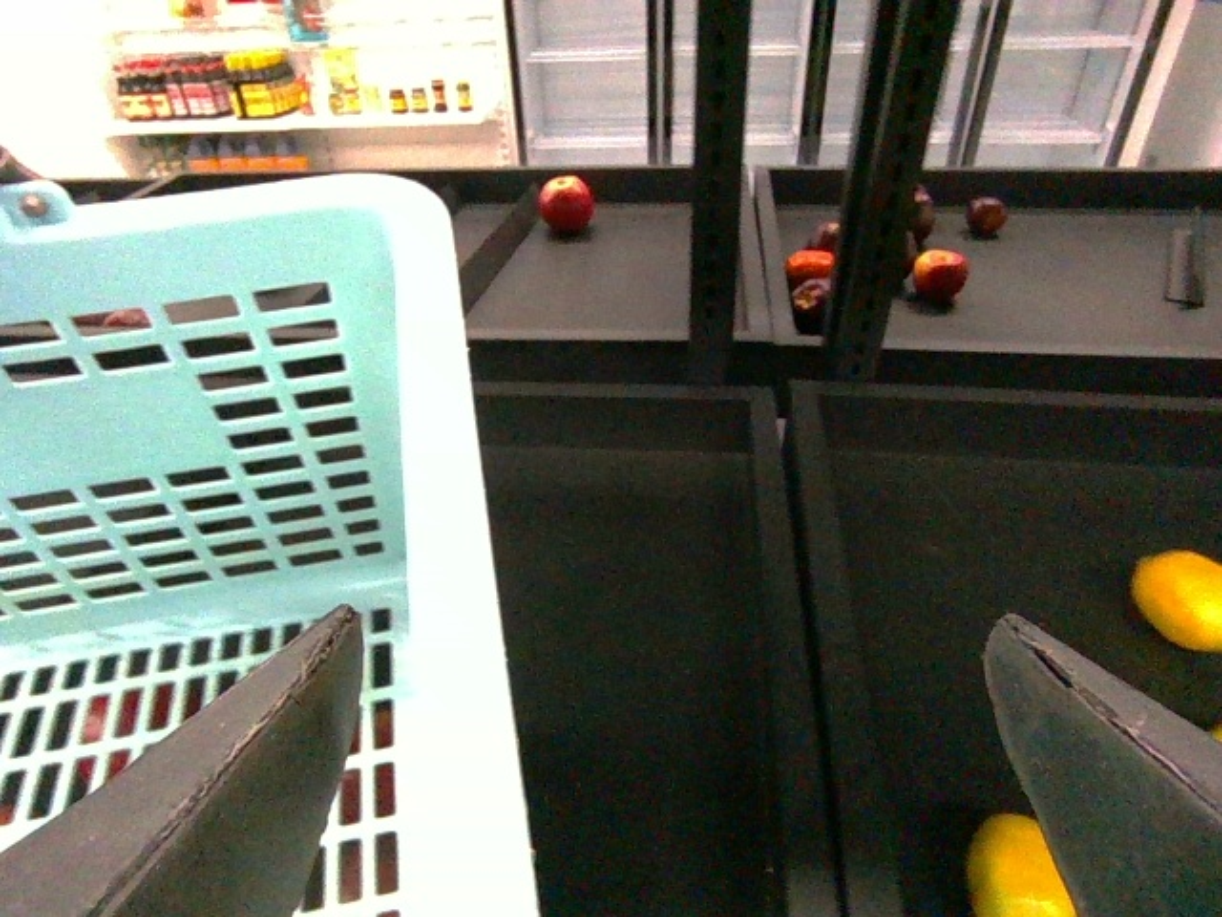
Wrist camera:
The plain yellow fruit @ (1177, 583) is staying where it is; to get the red fruit @ (566, 199) there, must it go farther from the camera or closer to it?

Closer

On the image's horizontal axis, does the red fruit @ (566, 199) fall left or right of the plain yellow fruit @ (1177, 583)?

Left

Quick check: is the red fruit @ (566, 199) more than 21cm wide? Answer yes or no.

No

In the displayed image, does the plain yellow fruit @ (1177, 583) lie down or up relative to the red fruit @ (566, 199)?

Down

